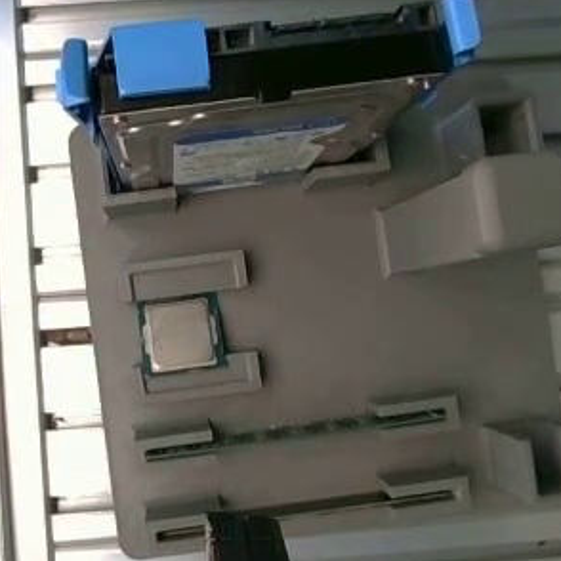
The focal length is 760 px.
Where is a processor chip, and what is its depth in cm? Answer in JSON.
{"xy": [182, 336], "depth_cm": 34.7}
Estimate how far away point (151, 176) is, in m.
0.30
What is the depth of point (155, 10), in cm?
37.1
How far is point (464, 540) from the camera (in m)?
0.36
